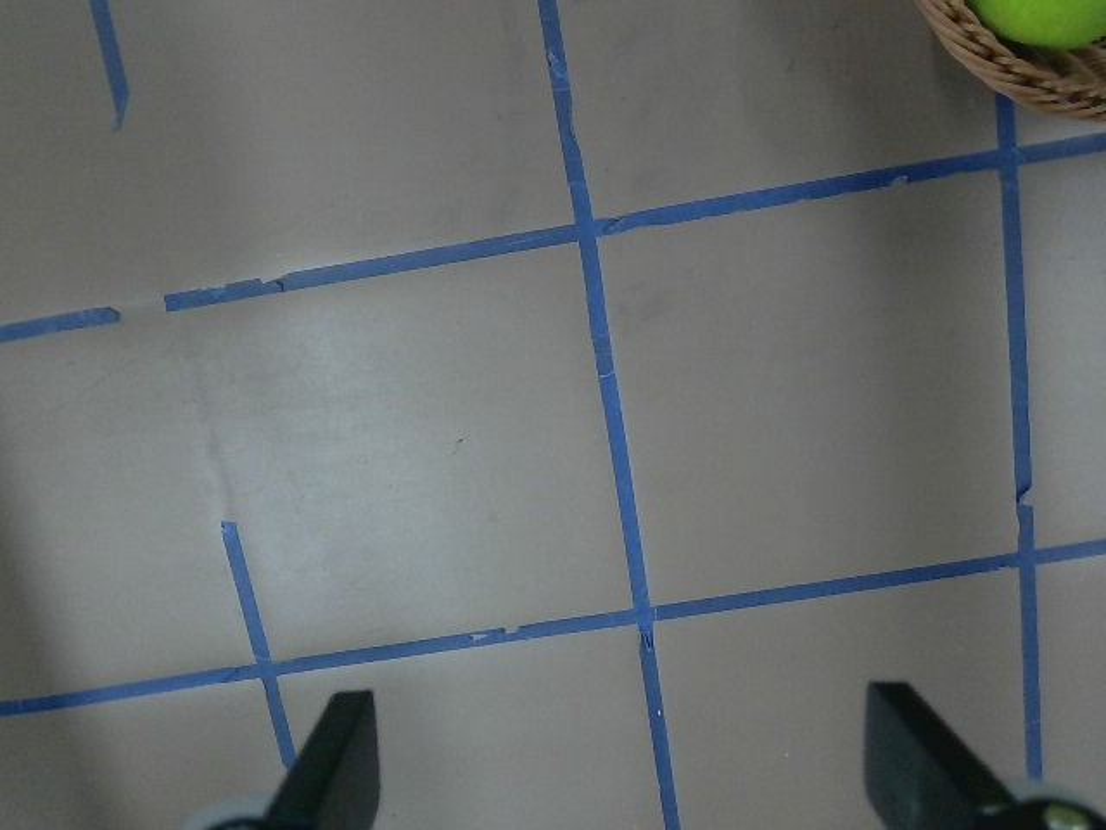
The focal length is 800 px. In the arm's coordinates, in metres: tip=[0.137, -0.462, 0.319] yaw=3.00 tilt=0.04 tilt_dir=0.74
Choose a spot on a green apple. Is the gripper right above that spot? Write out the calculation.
Green apple: at (1055, 26)
Spot straight below the gripper: (592, 434)
Error right in the picture ≈ 0.213 m
Error up in the picture ≈ 0.199 m
Picture right, in the arm's axes = (cos(yaw), sin(yaw)) = (cos(3.00), sin(3.00)) = (-0.990, 0.141)
Picture up, in the arm's axes = (-sin(yaw), cos(yaw)) = (-0.141, -0.990)
Move = error right × picture right + error up × picture up = 0.213 × (-0.990, 0.141) + 0.199 × (-0.141, -0.990) = (-0.239, -0.167) m
Goal = tip + move = (0.137, -0.462) + (-0.239, -0.167) = (-0.102, -0.629) m
Distance to move = √((-0.239)² + (-0.167)²) = 0.292 m
Lined up (within 0.02 m)? 0.292 ≥ 0.02, so no
